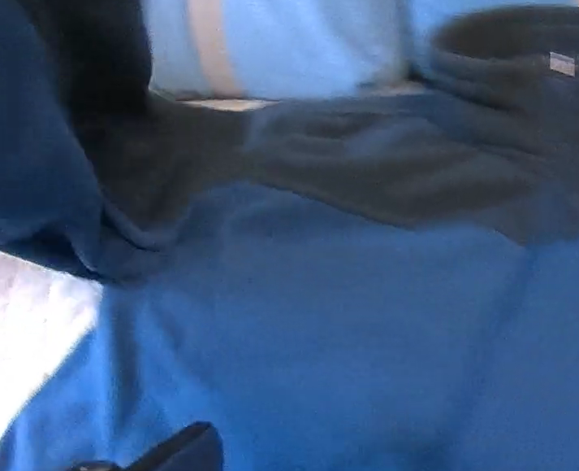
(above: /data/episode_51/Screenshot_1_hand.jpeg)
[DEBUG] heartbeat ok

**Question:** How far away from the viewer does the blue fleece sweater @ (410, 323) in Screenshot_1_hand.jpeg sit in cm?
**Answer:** 31.3

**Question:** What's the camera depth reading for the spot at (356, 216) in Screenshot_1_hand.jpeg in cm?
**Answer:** 39.5

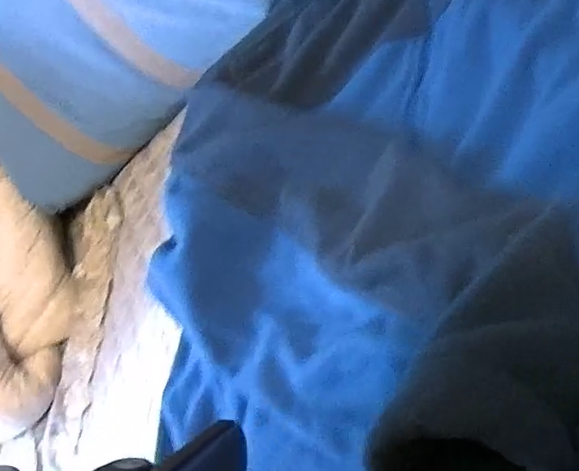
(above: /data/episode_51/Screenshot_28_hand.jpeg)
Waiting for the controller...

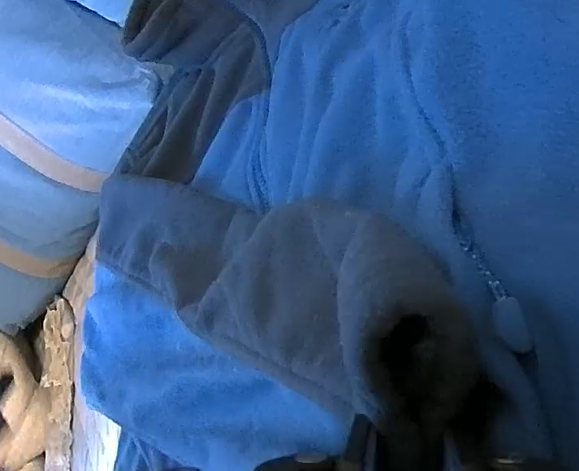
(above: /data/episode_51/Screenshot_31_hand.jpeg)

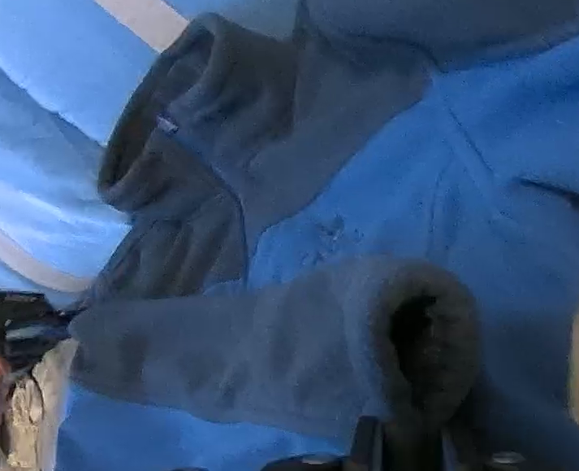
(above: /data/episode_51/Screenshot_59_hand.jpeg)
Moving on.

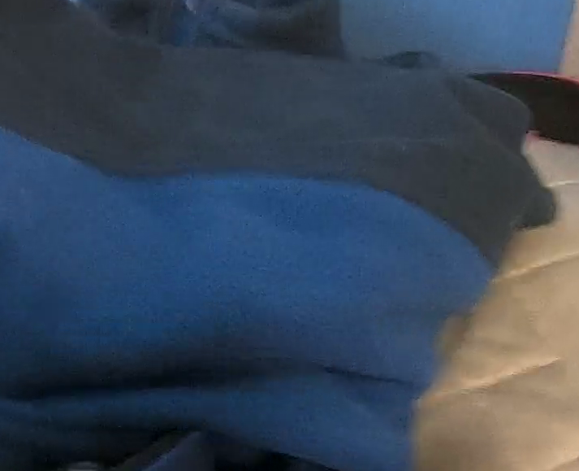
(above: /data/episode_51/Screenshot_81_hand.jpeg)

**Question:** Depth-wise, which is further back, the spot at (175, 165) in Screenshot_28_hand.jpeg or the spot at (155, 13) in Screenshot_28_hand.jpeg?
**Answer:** spot at (155, 13) in Screenshot_28_hand.jpeg

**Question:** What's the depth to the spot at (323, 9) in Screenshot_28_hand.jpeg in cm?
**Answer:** 48.7

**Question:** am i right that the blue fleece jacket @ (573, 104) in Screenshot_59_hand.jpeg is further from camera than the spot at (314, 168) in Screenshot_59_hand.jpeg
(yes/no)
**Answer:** no

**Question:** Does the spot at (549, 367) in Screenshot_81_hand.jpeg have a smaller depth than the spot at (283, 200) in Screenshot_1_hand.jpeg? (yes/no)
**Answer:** yes

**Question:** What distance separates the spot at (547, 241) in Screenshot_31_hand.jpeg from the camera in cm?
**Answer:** 14.0

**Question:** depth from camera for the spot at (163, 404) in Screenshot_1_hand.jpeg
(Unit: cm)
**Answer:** 31.4

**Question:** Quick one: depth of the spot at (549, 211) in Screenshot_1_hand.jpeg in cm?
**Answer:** 37.5

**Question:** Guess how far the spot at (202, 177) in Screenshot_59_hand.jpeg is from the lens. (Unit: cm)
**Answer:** 46.8

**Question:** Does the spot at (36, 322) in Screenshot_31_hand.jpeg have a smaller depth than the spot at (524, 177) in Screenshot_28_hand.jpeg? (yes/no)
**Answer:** no

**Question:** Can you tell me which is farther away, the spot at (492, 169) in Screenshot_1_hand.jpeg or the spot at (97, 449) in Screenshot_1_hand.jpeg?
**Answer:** spot at (492, 169) in Screenshot_1_hand.jpeg

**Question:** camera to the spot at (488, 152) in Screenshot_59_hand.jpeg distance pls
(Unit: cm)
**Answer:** 23.6

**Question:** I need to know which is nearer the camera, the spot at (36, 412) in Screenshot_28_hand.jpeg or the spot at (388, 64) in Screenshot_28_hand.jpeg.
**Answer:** spot at (388, 64) in Screenshot_28_hand.jpeg

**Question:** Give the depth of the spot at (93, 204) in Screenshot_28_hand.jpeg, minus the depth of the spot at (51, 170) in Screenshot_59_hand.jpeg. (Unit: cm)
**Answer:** 30.9

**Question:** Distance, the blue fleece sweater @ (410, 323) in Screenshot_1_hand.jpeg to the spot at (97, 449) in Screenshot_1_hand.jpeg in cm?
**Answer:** 18.8

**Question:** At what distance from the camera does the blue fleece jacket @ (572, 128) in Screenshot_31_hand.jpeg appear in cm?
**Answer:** 13.8

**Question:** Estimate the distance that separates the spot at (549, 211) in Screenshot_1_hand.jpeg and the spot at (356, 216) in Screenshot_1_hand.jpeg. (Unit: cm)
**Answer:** 13.0

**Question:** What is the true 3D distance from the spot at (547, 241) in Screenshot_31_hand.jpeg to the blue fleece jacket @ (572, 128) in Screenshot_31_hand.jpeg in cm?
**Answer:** 3.0

